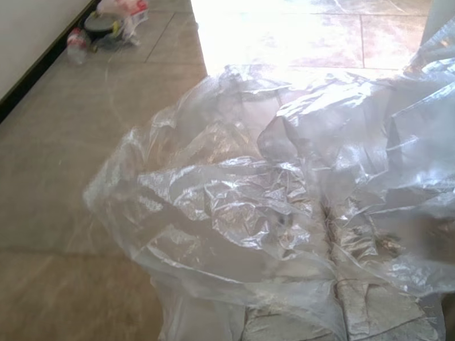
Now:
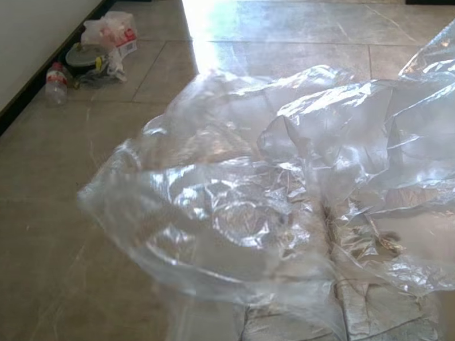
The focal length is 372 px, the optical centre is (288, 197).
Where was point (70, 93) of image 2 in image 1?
[89, 55]
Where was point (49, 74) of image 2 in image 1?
[70, 38]
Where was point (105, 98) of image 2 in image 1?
[121, 60]
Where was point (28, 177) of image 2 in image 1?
[56, 123]
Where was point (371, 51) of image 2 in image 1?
[362, 20]
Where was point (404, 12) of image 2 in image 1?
out of view
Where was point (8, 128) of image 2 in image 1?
[35, 85]
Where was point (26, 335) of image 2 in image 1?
[65, 241]
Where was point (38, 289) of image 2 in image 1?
[72, 208]
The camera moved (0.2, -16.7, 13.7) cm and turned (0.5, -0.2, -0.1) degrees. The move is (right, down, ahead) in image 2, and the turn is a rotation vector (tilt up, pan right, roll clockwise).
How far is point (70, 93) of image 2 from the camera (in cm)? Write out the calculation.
In image 1: (89, 55)
Lens distortion: small
With the camera's turn undone = (89, 55) rotated by (-0.5, 0.2, 0.1) degrees = (92, 59)
Disparity in y = 59 - 93 = -34 px
Pixels from centre = 59 - 197 = -138 px
Depth = (focal length × move down - pixels from centre × move ahead) / disparity = (372 × (-16.7) - (-138) × 13.7) / (-34) = (-6212.4 - (-1890.6)) / (-34) = -4321.8 / (-34) = 127.1 cm
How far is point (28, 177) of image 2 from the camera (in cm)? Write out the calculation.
In image 1: (56, 123)
Lens distortion: small
With the camera's turn undone = (56, 123) rotated by (-0.5, 0.2, 0.1) degrees = (58, 126)
Disparity in y = 126 - 177 = -51 px
Pixels from centre = 126 - 197 = -71 px
Depth = (focal length × move down - pixels from centre × move ahead) / disparity = (372 × (-16.7) - (-71) × 13.7) / (-51) = (-6212.4 - (-972.7)) / (-51) = -5239.7 / (-51) = 102.7 cm
